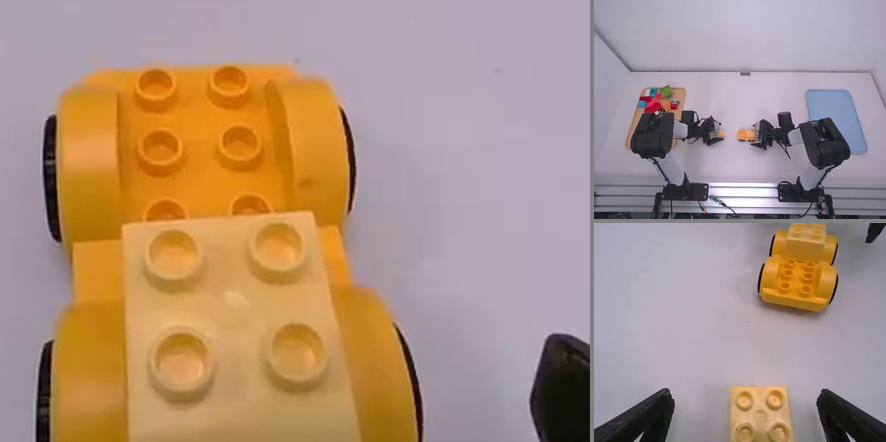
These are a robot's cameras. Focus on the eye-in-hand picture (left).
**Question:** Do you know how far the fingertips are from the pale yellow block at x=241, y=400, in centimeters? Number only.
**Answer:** 0.6

